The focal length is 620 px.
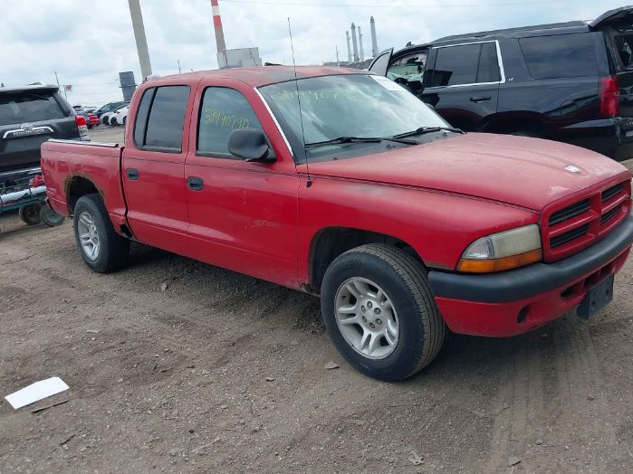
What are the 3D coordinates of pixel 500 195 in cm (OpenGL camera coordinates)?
(91, 20, -308)

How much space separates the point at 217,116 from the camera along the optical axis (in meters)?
4.51

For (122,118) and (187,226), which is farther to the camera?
(122,118)

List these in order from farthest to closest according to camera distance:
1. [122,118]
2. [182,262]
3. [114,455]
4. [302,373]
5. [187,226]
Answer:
1. [122,118]
2. [182,262]
3. [187,226]
4. [302,373]
5. [114,455]

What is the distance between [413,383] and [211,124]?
2.34 m

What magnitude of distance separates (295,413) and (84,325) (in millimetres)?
2280

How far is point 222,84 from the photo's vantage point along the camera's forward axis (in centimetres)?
450

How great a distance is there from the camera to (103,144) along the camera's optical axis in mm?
5790

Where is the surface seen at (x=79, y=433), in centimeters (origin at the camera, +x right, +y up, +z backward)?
(-127, -105, -337)

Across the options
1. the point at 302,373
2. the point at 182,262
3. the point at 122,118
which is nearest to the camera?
the point at 302,373

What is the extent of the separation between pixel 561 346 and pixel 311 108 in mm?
2229

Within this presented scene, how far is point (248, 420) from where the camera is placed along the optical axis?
336cm

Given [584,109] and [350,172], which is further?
[584,109]

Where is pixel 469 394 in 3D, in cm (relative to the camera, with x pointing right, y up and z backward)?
(83, -86, -338)

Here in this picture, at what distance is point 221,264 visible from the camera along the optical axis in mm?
4599

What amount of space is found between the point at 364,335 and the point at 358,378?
0.88 feet

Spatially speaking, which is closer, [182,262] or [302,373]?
[302,373]

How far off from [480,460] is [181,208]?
2892 mm

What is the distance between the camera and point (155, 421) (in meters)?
3.43

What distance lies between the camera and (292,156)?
390 centimetres

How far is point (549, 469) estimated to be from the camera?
8.95 ft

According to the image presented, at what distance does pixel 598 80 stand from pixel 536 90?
24.7 inches

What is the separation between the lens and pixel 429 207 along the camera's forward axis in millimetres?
3156
